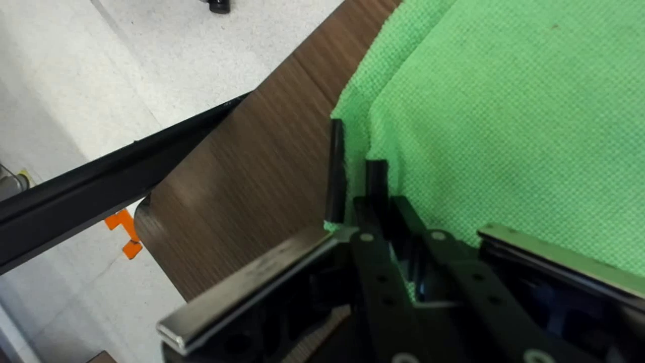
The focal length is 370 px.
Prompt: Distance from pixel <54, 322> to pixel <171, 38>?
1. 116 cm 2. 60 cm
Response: 1

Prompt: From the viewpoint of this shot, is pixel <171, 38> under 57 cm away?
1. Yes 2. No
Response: 2

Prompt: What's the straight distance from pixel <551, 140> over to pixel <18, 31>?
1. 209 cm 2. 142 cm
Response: 2

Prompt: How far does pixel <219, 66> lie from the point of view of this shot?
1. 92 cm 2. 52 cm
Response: 1

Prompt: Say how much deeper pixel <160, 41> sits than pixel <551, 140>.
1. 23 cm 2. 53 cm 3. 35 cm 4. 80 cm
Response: 4

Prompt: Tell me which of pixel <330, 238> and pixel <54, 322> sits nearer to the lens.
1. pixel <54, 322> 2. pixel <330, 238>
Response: 2

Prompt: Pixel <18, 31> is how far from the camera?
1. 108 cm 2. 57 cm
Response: 1

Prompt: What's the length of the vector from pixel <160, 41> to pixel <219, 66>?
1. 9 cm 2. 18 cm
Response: 2

